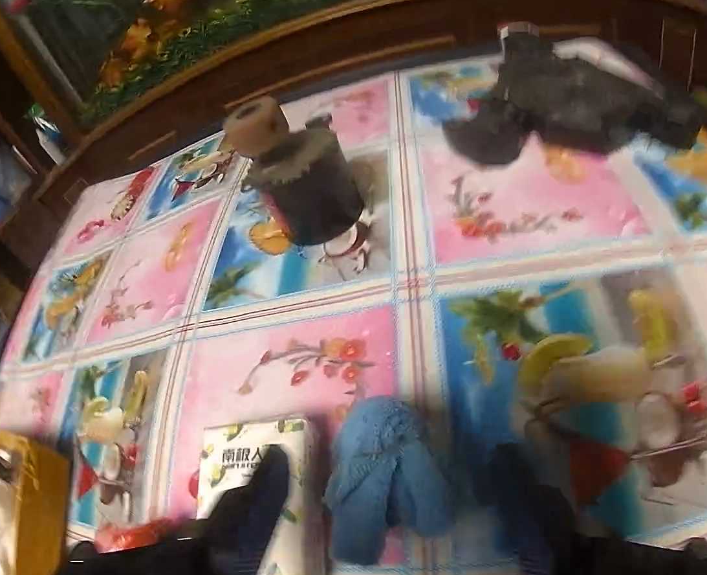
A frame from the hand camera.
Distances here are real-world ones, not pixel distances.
range point (618, 381) to point (306, 566)	0.15 metres
depth margin point (202, 120) over point (365, 396)	0.93 metres
point (280, 466) range from camera	0.11 metres
depth at point (511, 561)	0.11 metres
extra camera distance point (92, 351) compared to point (306, 566)	0.17 metres
point (618, 381) range from camera	0.14 metres
